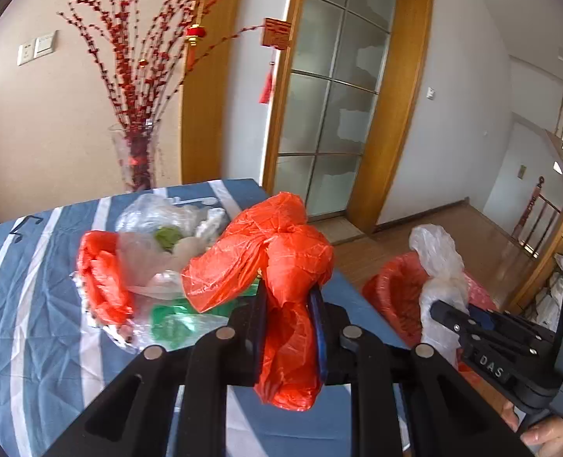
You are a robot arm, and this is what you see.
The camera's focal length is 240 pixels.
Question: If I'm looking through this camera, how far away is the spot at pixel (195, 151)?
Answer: 826 millimetres

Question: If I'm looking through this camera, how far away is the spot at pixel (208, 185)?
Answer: 519 millimetres

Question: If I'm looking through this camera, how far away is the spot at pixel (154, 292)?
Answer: 216 millimetres

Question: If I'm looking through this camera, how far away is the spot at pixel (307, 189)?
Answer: 1661 millimetres

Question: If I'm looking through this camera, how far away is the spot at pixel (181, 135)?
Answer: 764 millimetres

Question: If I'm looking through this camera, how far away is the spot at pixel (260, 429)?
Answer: 155 millimetres

